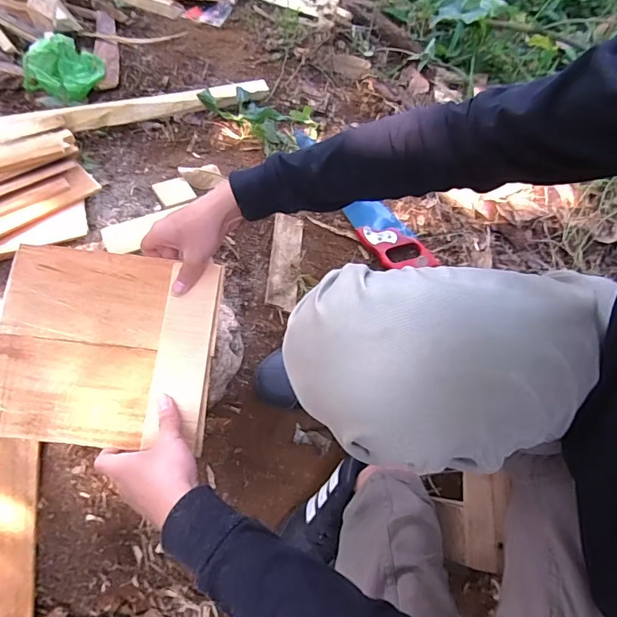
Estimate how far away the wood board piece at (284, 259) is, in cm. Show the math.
Edge pixels: (291, 216), (280, 310)
Physical size ≈ 16.0 cm
Size in pixels = √((291 - 280)² + (310 - 216)²) = 95 px
Focal length ≈ 440 px
Depth = focal length × physical size / size in pixels = 440 × 16.0 / 95 = 74.1 cm
